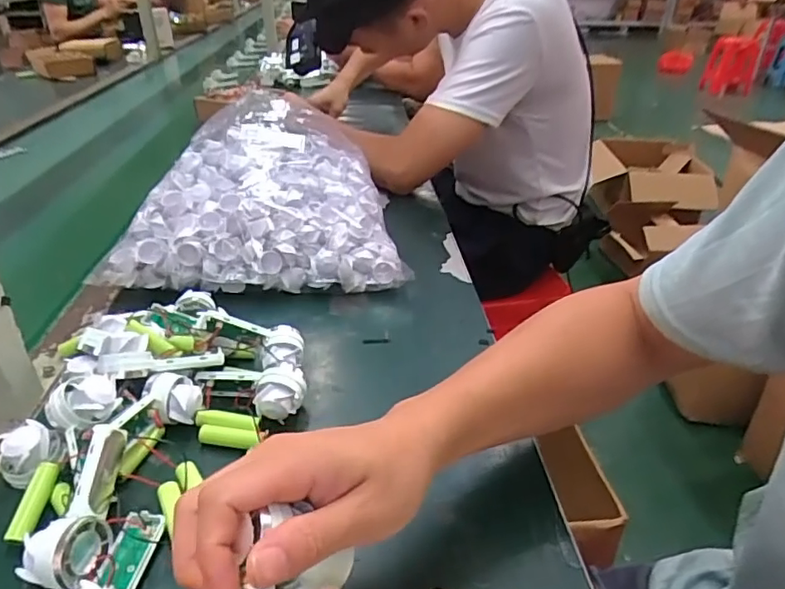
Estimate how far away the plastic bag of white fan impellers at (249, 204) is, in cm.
74.0
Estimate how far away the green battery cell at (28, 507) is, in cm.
36.7
